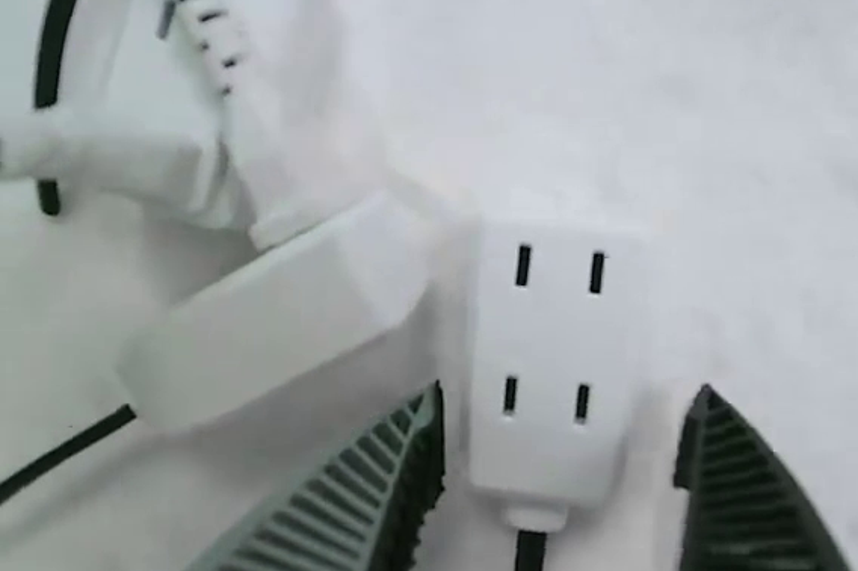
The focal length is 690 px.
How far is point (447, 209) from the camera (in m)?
0.120
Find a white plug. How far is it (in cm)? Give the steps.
Position in the image: (555, 358)
Edges: (548, 531), (561, 222)
Apparent span = sqrt((561 - 548)^2 + (531 - 222)^2) = 309 px
Real span ≈ 5.4 cm
Depth = focal length * real span / apparent span = 690 * 5.4 / 309 = 12.1 cm
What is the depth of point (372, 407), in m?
0.127
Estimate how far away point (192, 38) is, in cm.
11.0
